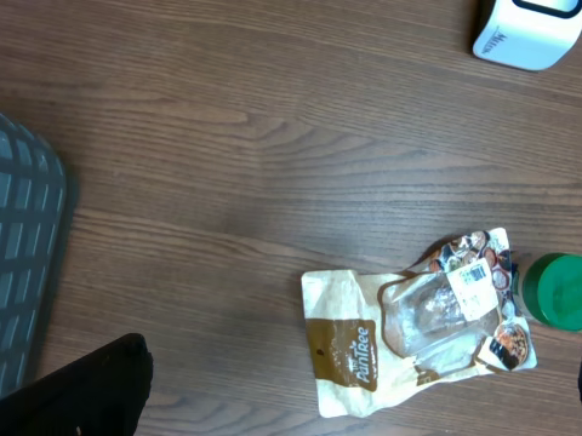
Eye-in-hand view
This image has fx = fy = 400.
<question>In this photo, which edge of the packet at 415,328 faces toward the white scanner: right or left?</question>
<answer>Right.</answer>
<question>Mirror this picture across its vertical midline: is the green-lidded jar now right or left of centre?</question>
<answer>Left.</answer>
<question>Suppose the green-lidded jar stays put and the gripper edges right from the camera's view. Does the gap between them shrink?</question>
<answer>Yes.</answer>
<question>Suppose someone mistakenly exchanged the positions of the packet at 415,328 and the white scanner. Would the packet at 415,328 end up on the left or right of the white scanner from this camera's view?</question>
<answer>Right.</answer>
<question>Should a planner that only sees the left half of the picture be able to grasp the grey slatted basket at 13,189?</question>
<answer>Yes.</answer>
